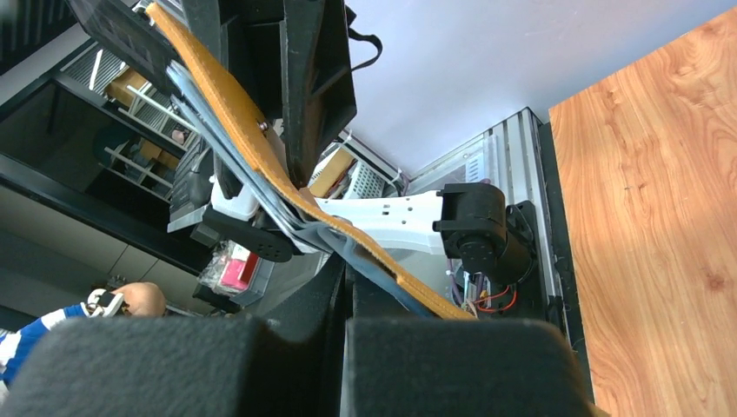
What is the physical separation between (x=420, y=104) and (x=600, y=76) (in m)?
0.287

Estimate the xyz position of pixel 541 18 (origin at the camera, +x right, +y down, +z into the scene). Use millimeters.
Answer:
(253, -270, 532)

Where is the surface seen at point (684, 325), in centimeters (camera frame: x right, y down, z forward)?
(27.8, 10.4, 32.2)

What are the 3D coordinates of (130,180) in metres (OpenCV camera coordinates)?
(-2.509, -0.278, 3.970)

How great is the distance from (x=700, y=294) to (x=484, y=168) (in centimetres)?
36.0

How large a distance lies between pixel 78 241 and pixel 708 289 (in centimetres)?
439.5

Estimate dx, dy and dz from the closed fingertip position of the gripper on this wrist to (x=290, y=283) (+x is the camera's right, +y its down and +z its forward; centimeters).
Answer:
(-59.4, 60.6, 286.7)

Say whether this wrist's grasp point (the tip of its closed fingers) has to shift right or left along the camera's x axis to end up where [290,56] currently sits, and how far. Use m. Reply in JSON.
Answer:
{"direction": "left", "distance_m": 0.023}

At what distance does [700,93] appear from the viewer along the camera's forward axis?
0.422 metres

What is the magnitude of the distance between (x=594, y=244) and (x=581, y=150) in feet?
0.492

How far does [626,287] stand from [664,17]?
385mm

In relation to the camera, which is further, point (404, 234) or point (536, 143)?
point (536, 143)

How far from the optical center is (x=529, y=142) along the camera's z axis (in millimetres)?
597

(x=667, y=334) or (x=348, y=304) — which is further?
(x=667, y=334)

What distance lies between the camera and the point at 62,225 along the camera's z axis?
3.403 m

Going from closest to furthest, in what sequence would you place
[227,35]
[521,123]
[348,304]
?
1. [348,304]
2. [227,35]
3. [521,123]

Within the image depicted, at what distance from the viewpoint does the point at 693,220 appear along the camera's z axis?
0.361m

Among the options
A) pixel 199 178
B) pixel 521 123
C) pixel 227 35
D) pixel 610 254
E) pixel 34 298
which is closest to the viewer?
pixel 227 35

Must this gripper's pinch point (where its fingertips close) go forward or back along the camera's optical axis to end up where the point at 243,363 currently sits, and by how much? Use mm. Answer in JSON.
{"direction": "back", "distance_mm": 116}

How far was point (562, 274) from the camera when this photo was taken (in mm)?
450

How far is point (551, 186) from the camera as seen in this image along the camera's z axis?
539 millimetres

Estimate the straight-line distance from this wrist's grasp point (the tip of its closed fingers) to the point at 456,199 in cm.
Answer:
29.4

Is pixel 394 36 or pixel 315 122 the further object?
pixel 394 36

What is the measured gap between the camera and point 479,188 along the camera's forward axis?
418 mm

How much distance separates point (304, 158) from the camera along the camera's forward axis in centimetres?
14.2

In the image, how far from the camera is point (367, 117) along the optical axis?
727mm

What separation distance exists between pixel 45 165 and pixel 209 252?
1679mm
